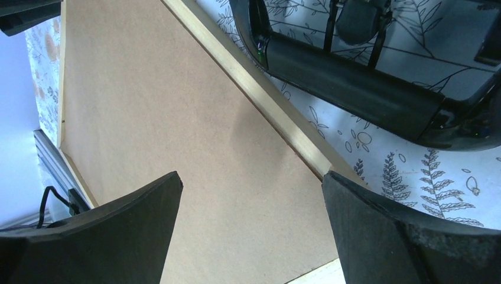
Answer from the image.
| the brown backing sheet at x=160, y=116 offset left or right | left 8.7 centimeters |
